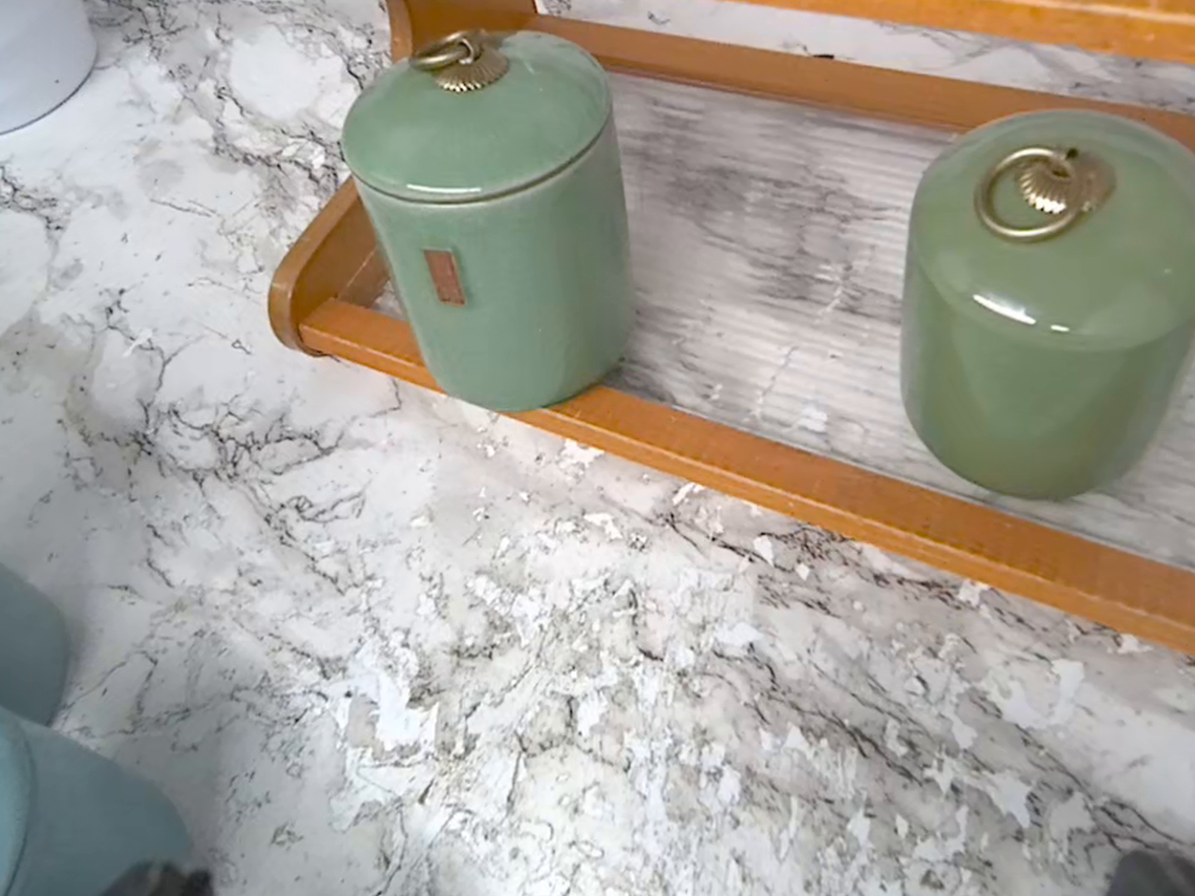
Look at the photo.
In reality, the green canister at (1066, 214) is 6.9 cm wide.
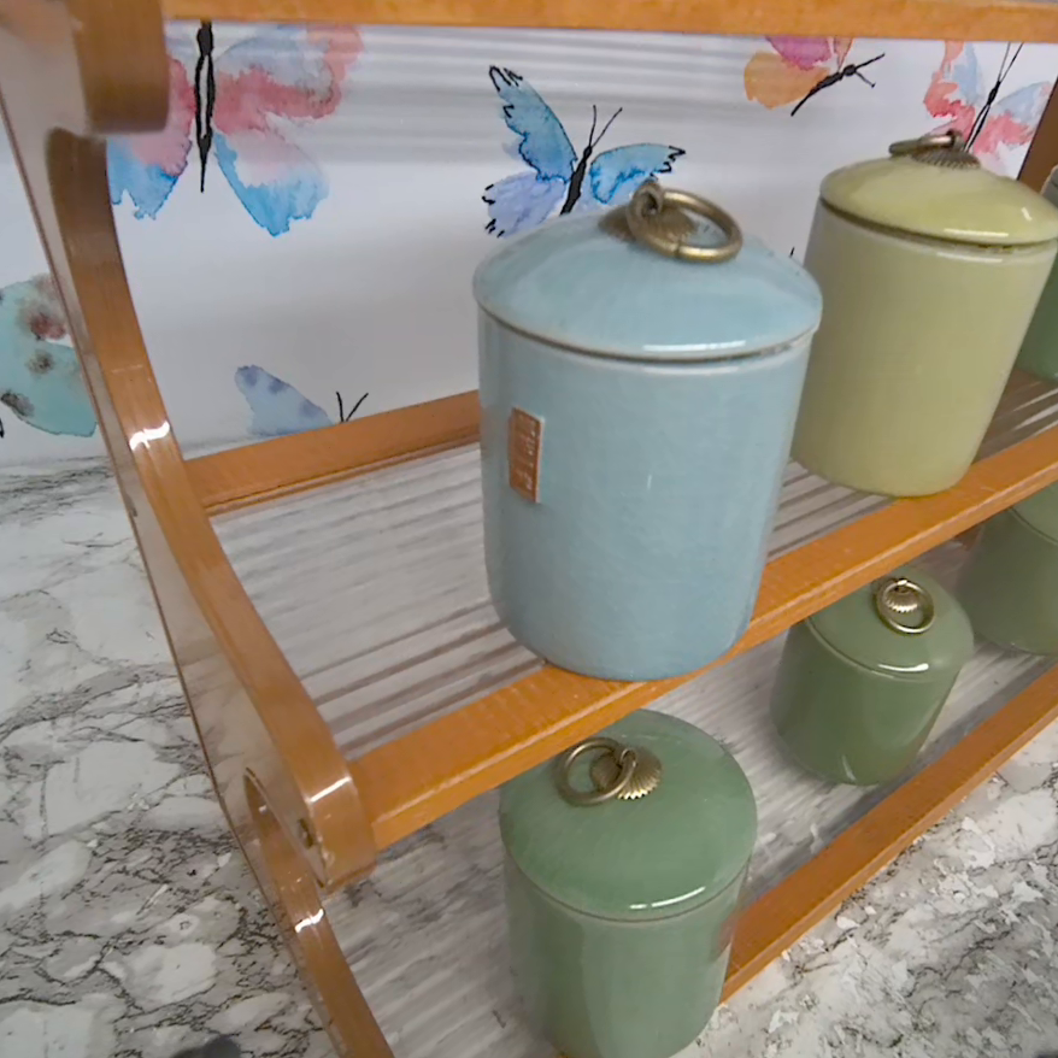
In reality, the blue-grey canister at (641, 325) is 7.0 cm wide.
